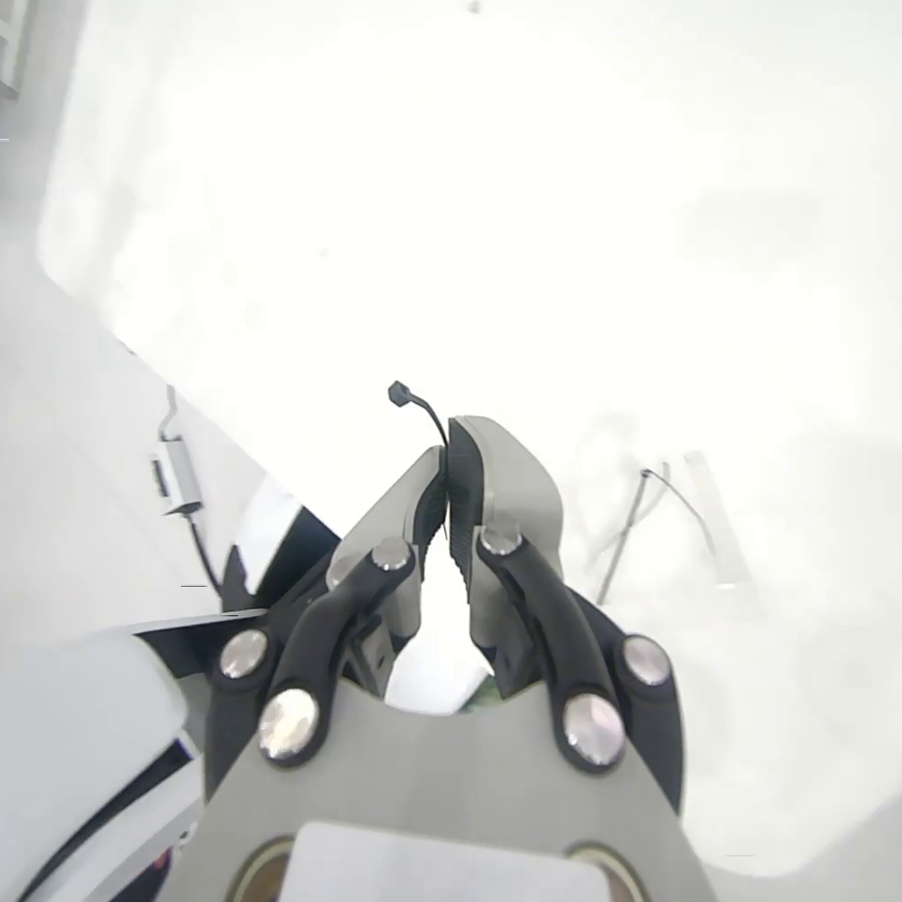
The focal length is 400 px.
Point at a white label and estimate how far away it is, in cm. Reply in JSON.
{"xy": [356, 885], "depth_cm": 4.5}
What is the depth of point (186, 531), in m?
1.50
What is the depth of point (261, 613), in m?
0.79
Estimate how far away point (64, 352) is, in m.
1.76
